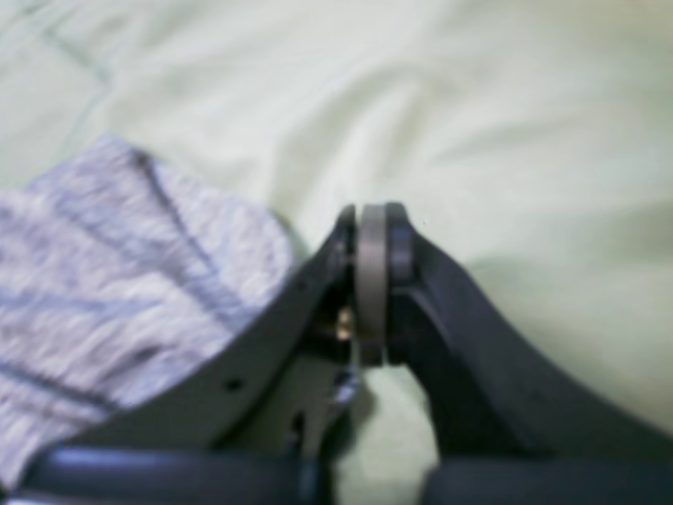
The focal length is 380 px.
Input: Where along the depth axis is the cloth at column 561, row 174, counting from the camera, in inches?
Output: approx. 5.9 inches
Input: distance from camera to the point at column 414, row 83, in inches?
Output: approx. 7.3 inches
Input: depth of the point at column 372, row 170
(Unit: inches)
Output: approx. 7.1 inches
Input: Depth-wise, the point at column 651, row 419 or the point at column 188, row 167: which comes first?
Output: the point at column 651, row 419
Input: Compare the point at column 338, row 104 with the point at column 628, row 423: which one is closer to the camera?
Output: the point at column 628, row 423
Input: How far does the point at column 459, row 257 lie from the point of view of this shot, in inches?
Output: approx. 6.1 inches
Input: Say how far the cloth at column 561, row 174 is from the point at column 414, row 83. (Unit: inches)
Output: approx. 3.3 inches
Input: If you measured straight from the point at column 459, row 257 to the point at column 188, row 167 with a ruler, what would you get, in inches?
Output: approx. 6.1 inches
